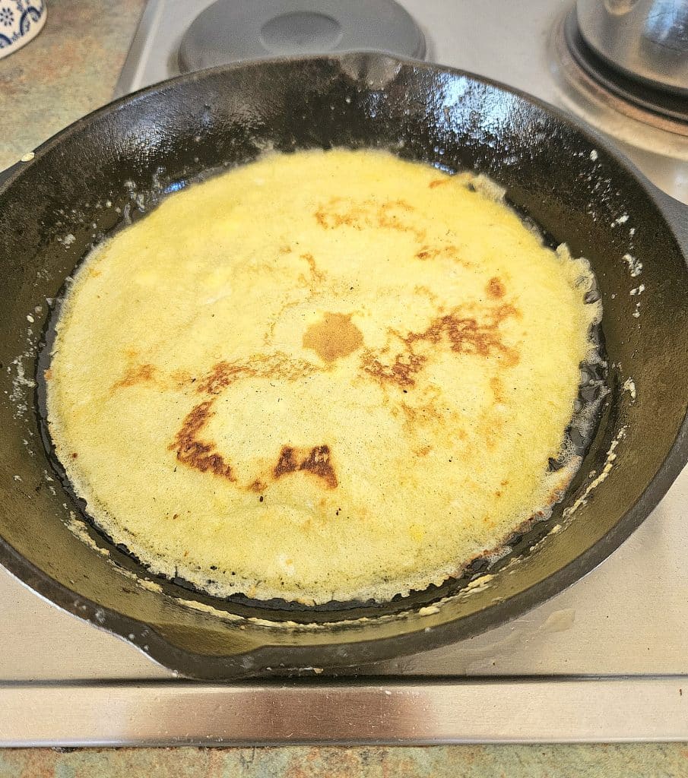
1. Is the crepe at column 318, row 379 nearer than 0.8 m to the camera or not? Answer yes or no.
Yes.
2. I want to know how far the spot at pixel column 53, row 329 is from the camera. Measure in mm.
357 mm.
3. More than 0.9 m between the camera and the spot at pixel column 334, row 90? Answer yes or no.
No.
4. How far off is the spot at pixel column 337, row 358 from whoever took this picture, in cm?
34.4 cm.
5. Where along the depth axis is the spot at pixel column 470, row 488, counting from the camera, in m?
0.313 m.
